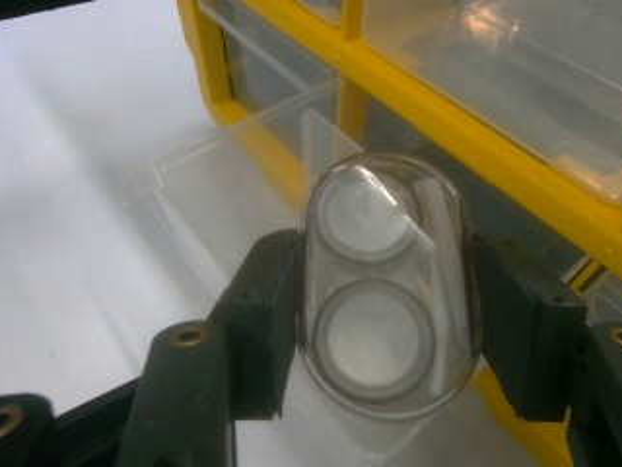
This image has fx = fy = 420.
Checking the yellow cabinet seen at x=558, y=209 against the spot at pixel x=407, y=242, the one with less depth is the spot at pixel x=407, y=242.
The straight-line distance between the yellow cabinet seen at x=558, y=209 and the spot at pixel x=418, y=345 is 2.8 inches.
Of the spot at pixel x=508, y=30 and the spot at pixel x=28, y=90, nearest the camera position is the spot at pixel x=508, y=30.
